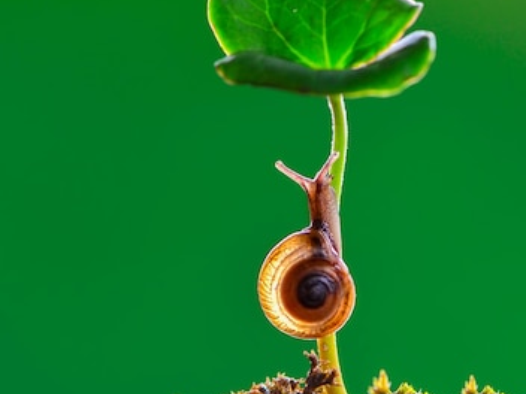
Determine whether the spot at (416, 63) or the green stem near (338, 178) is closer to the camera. In the comparison between the spot at (416, 63) and the green stem near (338, 178), the closer to the camera is the spot at (416, 63).
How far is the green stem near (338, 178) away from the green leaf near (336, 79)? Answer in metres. The straight-line distance between the green stem near (338, 178) and the green leaf near (336, 79) is 0.024 m.
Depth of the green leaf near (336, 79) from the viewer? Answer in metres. The distance between the lens and the green leaf near (336, 79) is 0.123 m.
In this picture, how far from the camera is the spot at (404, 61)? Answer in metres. The spot at (404, 61) has a depth from the camera of 0.122 m.
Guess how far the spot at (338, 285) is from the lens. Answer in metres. Relative to the camera, the spot at (338, 285) sits at a depth of 0.138 m.
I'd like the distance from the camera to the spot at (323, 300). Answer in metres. The z-distance from the camera to the spot at (323, 300) is 0.137 m.
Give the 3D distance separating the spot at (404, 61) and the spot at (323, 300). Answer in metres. The direct distance between the spot at (404, 61) and the spot at (323, 300) works out to 0.028 m.
